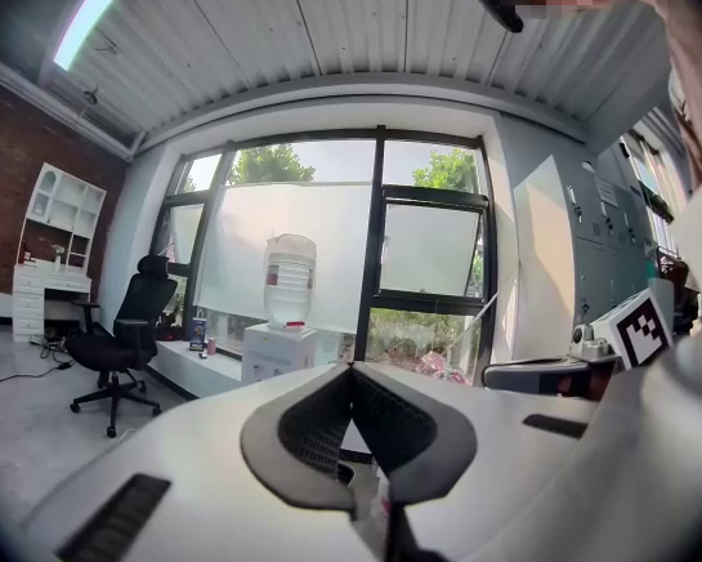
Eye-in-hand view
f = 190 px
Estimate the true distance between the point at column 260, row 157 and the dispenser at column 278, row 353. 1.92 m
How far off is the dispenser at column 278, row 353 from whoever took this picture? 0.83 m
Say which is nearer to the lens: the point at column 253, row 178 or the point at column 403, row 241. The point at column 403, row 241
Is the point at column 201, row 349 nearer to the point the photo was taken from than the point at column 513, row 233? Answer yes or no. No
